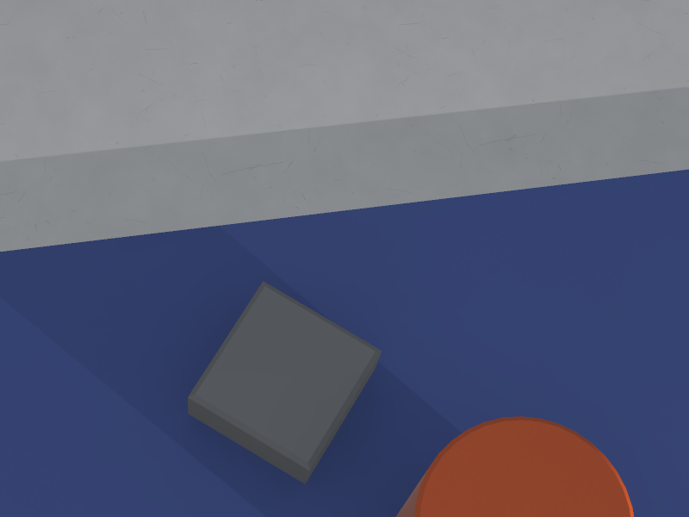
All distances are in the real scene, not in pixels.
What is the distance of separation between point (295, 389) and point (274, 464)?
2.3cm

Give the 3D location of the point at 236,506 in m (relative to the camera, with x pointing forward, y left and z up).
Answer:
(0.378, 0.027, -0.061)

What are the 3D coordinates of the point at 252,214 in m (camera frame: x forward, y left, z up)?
(2.035, 0.121, 0.059)

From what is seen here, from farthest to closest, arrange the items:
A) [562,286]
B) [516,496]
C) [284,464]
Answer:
[562,286] → [284,464] → [516,496]

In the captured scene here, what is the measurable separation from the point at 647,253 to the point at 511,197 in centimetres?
3.9

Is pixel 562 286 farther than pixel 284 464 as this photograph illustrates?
Yes

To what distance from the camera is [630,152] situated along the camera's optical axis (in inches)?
83.19

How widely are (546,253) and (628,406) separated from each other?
4.5 centimetres

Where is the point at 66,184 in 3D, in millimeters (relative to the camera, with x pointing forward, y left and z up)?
(2026, 366, 97)

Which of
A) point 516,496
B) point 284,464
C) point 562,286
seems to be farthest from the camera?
point 562,286

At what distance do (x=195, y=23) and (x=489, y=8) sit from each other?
414 mm

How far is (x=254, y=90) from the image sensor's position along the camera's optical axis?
209.5 cm

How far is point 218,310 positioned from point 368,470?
5.6 cm

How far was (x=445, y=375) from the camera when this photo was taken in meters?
0.394

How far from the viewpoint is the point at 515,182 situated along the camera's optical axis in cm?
208.3

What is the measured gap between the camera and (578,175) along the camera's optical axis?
6.873ft

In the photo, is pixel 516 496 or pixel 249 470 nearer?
pixel 516 496

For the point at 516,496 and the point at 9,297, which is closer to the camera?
the point at 516,496

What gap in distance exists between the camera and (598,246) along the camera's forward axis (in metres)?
0.410

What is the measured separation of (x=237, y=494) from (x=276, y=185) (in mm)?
1680

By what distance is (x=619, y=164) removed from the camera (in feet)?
6.909

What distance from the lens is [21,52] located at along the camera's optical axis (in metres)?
2.084

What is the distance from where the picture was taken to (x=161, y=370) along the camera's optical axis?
38.8 centimetres
